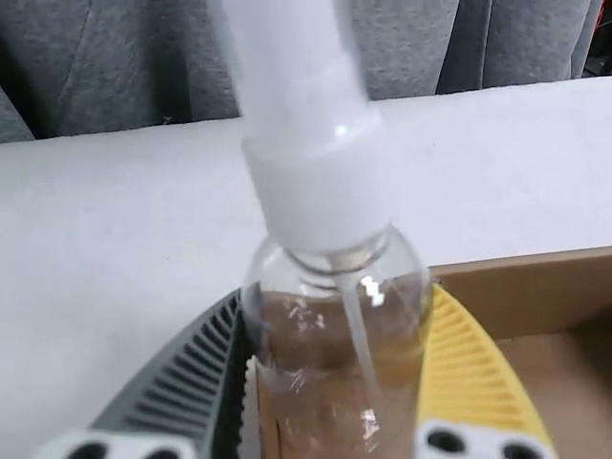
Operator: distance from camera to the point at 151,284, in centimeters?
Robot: Roughly 19.2 centimeters.
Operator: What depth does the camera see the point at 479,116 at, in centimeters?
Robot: Roughly 29.1 centimeters.
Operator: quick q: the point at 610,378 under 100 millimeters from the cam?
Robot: No.
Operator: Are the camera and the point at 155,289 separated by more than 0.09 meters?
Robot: Yes.
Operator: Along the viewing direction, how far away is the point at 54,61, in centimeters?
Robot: Roughly 25.9 centimeters.
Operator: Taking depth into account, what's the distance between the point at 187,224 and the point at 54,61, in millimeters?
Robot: Roughly 140 millimeters.
